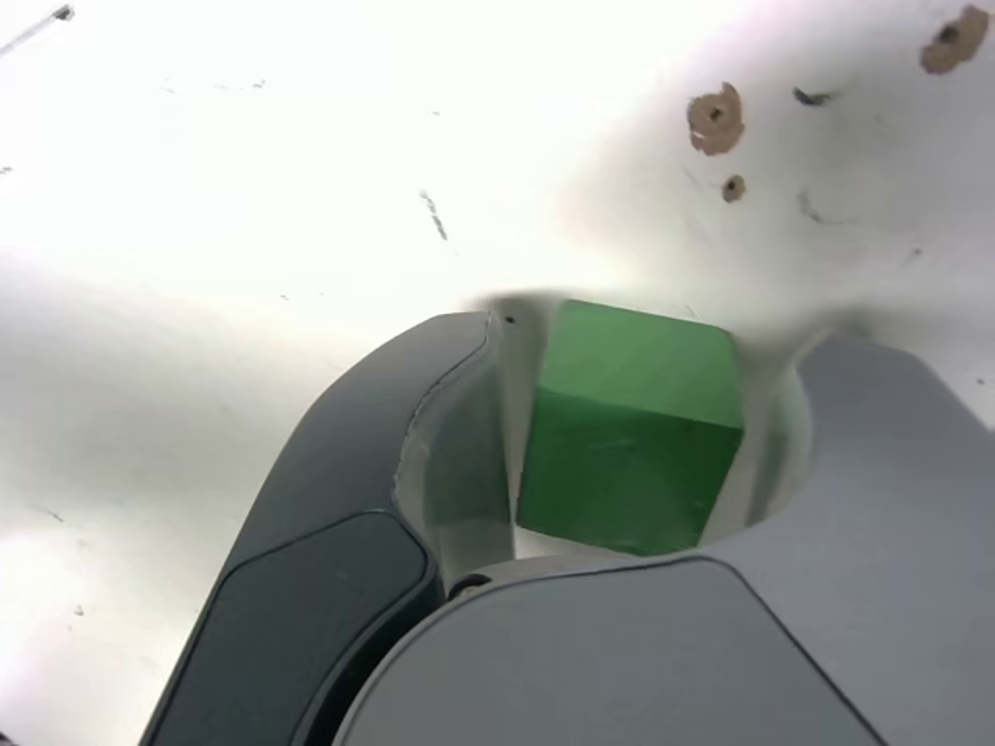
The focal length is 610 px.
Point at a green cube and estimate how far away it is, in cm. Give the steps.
Pixel: (631, 429)
Opposite edges: (531, 412), (736, 452)
Size in pixels = √((736 − 531)² + (452 − 412)²) = 209 px
Physical size ≈ 4.1 cm
Depth = focal length × physical size / size in pixels = 610 × 4.1 / 209 = 12.0 cm
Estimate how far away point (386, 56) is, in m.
0.127
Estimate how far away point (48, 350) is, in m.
0.201
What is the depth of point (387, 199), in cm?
14.4
